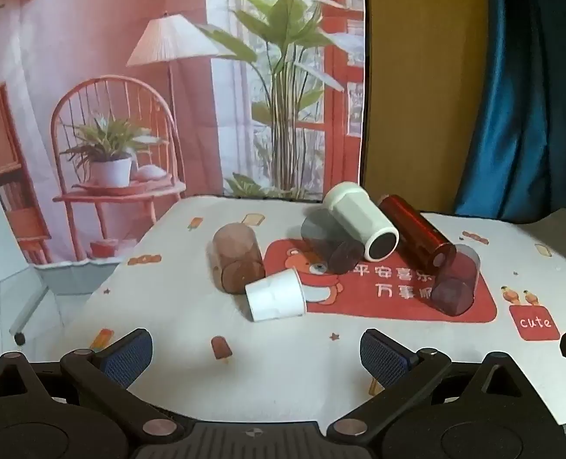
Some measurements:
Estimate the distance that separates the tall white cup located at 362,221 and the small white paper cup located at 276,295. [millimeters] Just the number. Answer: 200
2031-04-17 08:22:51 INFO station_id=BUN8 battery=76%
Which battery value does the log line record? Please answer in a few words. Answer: 76%
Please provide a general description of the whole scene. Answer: Several cups in white, brown, dark red and dark translucent tones lie or stand on a pale surface decorated with small printed figures and a red printed area. Behind the surface are a pink backdrop with leafy plants, a chair and a lamp, along with a golden-brown panel and a blue curtain. Black gripper parts are visible along the lower edge of the view.
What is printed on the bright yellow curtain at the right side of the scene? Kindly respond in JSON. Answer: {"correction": "The curtain at the right side is blue rather than yellow, and no print is apparent on it."}
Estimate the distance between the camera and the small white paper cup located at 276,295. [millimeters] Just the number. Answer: 379
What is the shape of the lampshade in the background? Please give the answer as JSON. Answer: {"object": "lampshade", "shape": "tapered cone, narrower at the top"}
